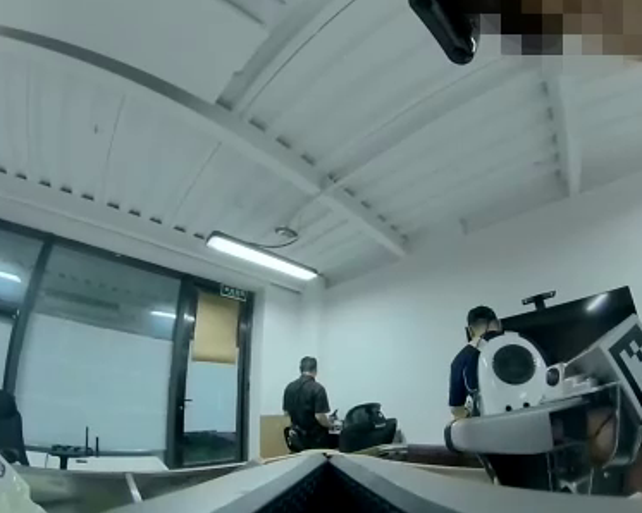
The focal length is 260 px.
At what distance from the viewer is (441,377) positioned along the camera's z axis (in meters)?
2.196

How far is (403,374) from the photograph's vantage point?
248.7cm

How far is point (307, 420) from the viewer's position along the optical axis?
6.147ft

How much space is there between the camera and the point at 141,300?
2632mm

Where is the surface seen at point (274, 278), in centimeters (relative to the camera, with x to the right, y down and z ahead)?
(-65.9, 29.2, 366.7)

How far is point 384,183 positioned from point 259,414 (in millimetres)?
2919

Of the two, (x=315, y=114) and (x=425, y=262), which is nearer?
(x=315, y=114)

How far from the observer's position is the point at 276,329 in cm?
340.2

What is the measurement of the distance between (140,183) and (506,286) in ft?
11.519

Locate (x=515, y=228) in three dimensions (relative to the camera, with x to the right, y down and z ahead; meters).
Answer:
(1.924, -0.378, 2.286)

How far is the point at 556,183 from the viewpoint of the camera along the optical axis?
2065mm

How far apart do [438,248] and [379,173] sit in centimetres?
115.3

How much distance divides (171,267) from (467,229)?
343.6cm

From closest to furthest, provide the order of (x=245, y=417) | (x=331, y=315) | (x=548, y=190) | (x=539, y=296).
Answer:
(x=539, y=296) < (x=548, y=190) < (x=245, y=417) < (x=331, y=315)

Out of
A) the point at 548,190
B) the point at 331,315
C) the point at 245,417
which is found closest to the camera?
the point at 548,190

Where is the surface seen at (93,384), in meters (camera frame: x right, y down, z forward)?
(-2.308, 1.121, 1.910)

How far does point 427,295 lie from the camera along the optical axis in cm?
269.5

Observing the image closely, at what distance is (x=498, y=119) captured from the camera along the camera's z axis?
66.53 inches

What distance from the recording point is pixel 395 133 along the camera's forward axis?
1936 mm

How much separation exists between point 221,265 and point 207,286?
350mm

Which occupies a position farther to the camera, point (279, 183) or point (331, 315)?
point (331, 315)

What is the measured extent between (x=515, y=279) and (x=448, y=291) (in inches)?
26.90

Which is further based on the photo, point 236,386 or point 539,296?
point 236,386
